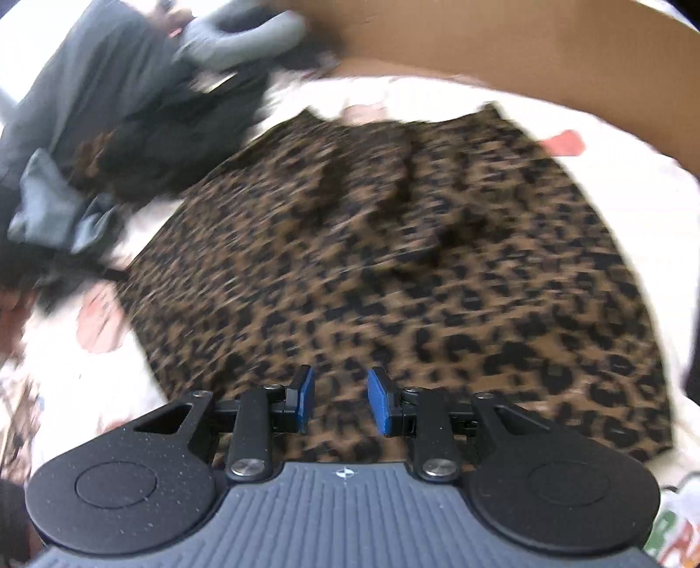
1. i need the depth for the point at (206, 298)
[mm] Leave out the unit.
302
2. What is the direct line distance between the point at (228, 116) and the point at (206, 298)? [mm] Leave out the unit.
364
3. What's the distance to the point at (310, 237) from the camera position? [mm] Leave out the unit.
301
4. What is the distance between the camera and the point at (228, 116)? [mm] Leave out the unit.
476
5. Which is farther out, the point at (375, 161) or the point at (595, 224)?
point at (375, 161)
